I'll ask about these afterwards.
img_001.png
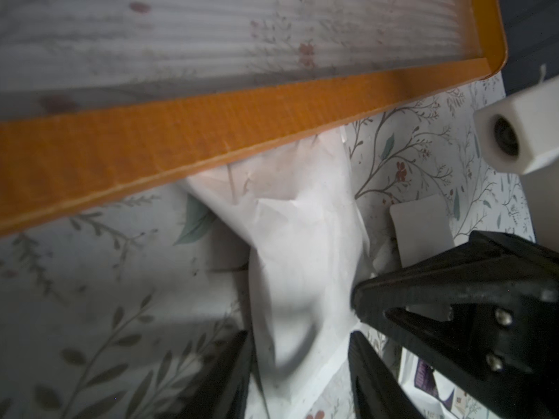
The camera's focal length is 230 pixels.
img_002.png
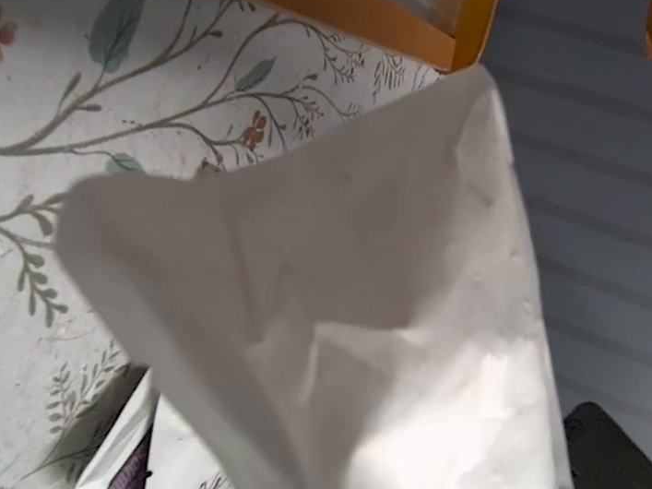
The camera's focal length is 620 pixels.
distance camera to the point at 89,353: 0.20 metres
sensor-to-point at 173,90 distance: 0.20 metres
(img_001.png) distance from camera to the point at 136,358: 0.08 metres
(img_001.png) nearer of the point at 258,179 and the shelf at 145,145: The shelf at 145,145
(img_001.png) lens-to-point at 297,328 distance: 0.11 metres
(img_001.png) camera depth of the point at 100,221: 0.08 metres
